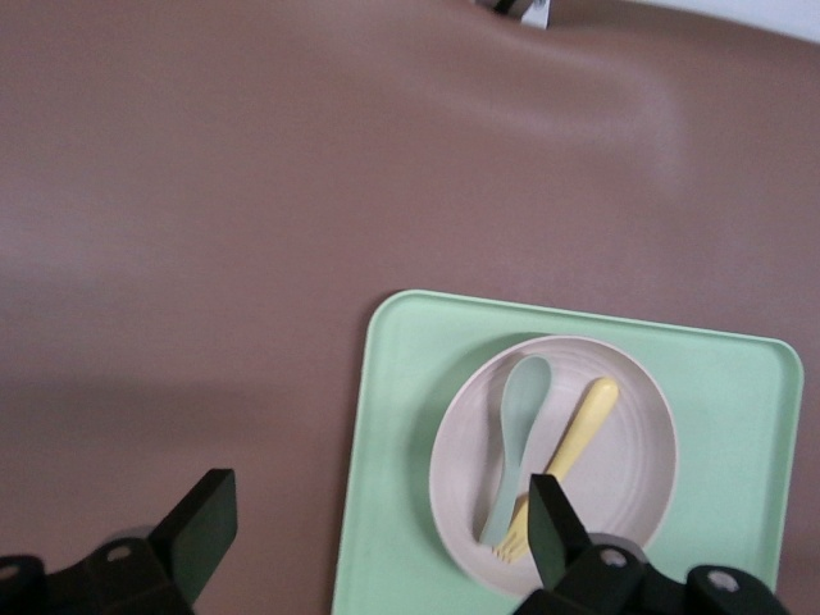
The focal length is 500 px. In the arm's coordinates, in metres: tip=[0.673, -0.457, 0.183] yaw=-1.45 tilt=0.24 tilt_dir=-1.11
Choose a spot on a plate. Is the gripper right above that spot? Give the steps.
Plate: at (627, 463)
Where the gripper would land: (340, 401)
Gap right in the image ≈ 0.209 m
Gap up in the image ≈ -0.055 m
Image right, in the arm's axes = (cos(yaw), sin(yaw)) = (cos(-1.45), sin(-1.45)) = (0.121, -0.993)
Image up, in the arm's axes = (-sin(yaw), cos(yaw)) = (0.993, 0.121)
Move = gap right × image right + gap up × image up = 0.209 × (0.121, -0.993) + (-0.055) × (0.993, 0.121) = (-0.029, -0.214) m
Goal = tip + move = (0.673, -0.457) + (-0.029, -0.214) = (0.644, -0.671) m
Distance to move = √((-0.029)² + (-0.214)²) = 0.216 m
Lined up (within 0.02 m)? 0.216 ≥ 0.02, so no
